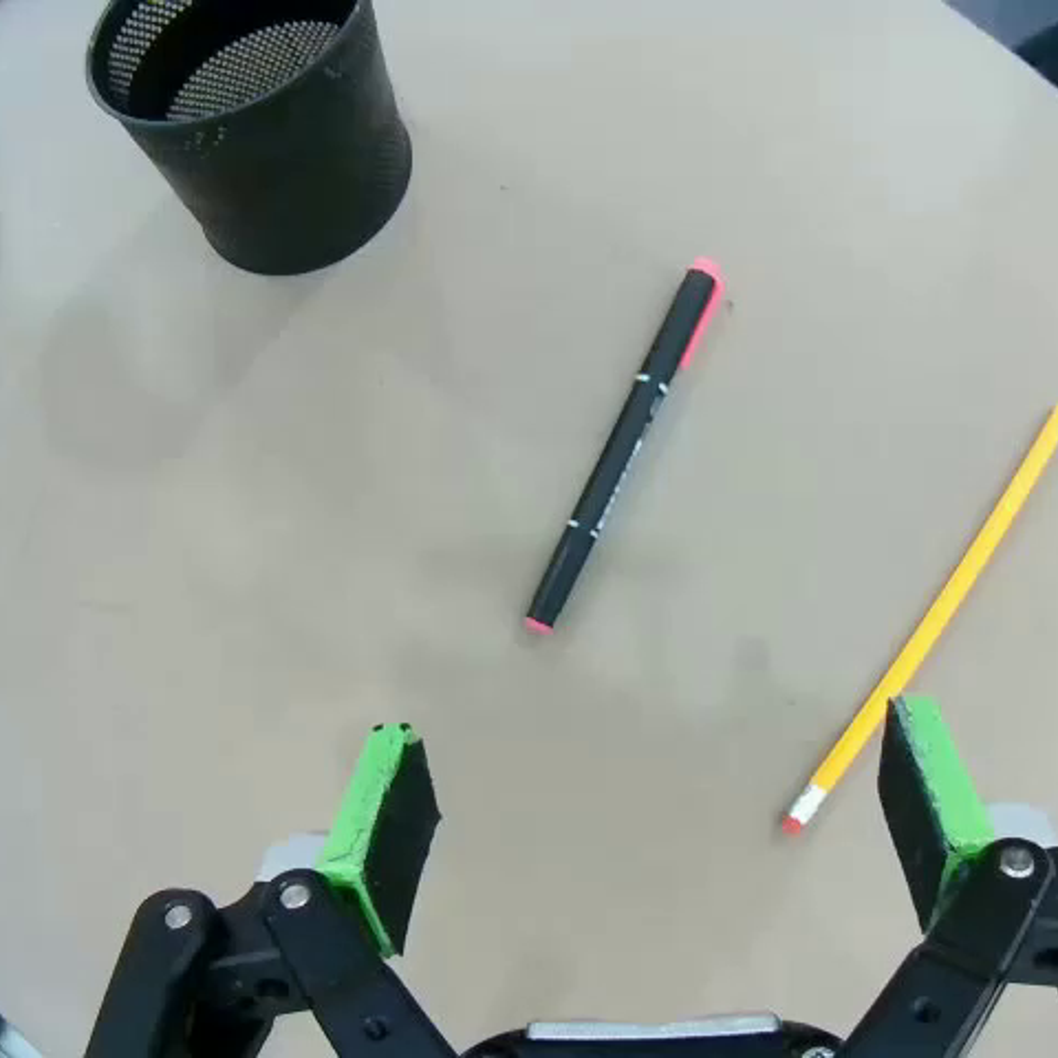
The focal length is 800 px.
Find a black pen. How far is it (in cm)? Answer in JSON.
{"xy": [622, 450], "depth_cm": 24.4}
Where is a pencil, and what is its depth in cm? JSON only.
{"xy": [957, 596], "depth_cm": 26.0}
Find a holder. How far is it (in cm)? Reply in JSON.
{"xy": [254, 124], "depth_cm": 15.9}
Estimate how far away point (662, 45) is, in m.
0.268
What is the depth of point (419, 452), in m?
0.243
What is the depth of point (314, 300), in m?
0.242
